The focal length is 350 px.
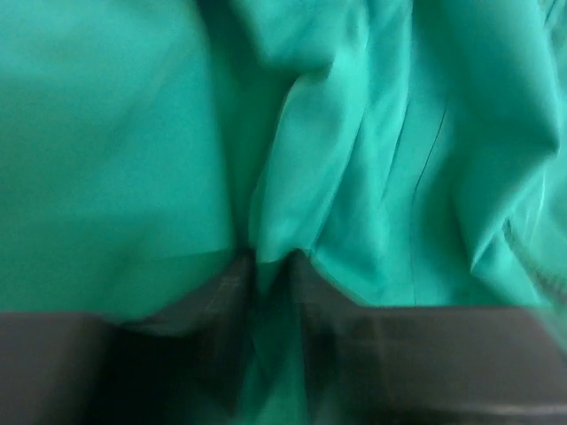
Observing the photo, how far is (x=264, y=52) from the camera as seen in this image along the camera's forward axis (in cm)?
12.8

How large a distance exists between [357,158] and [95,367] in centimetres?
12.4

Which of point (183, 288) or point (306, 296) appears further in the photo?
point (183, 288)

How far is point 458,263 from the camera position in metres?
0.17

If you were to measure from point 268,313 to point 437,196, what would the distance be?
0.10 metres

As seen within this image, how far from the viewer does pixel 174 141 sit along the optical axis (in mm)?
128

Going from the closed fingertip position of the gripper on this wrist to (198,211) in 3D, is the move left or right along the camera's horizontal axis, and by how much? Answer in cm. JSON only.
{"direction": "left", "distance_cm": 2.6}

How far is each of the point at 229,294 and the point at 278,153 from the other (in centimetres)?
5.6

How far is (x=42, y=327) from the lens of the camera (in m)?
0.03

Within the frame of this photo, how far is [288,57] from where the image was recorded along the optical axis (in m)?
0.13

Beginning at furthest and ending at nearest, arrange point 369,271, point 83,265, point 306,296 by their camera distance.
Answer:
point 369,271, point 83,265, point 306,296

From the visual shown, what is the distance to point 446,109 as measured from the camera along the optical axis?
162mm

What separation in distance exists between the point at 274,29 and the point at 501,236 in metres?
0.14

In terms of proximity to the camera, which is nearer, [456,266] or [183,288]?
[183,288]

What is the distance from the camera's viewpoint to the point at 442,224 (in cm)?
16.3

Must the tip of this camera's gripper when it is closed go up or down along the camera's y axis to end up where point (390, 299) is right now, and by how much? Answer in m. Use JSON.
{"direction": "down", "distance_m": 0.023}

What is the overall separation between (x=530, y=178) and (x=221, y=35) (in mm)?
143

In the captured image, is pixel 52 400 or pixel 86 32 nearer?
pixel 52 400

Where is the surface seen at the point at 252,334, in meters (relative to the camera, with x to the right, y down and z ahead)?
(-0.012, 0.043, 0.122)

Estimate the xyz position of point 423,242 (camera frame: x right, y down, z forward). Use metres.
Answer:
(0.064, 0.014, 0.160)

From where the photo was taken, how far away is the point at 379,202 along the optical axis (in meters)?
0.15

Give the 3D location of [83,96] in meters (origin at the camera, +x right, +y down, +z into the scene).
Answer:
(-0.070, -0.040, 0.119)

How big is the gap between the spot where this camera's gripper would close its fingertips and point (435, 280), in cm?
8.0

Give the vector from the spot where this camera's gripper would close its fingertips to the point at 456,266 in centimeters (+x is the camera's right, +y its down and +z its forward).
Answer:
(8.8, 1.0, 1.7)

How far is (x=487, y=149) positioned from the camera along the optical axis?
161mm

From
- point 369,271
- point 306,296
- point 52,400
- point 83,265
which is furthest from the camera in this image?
point 369,271

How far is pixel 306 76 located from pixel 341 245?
0.219 feet
